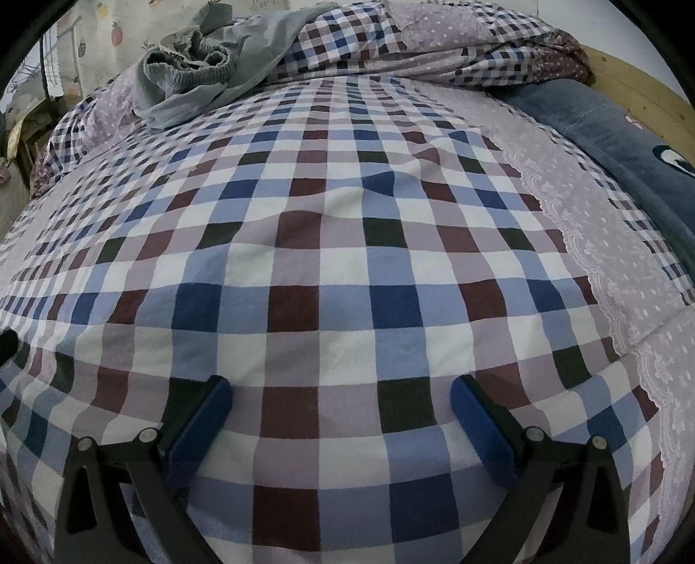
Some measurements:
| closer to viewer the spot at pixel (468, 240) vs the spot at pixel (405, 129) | The spot at pixel (468, 240) |
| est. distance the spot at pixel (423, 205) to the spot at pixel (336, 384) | 0.131 meters |
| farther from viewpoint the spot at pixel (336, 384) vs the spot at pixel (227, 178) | The spot at pixel (227, 178) |
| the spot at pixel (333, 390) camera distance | 0.109 meters |
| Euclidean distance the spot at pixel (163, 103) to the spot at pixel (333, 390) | 0.548 meters |
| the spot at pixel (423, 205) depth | 0.170 meters |
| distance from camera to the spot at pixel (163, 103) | 0.303 meters |
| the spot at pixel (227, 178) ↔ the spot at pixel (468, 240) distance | 0.181 meters |
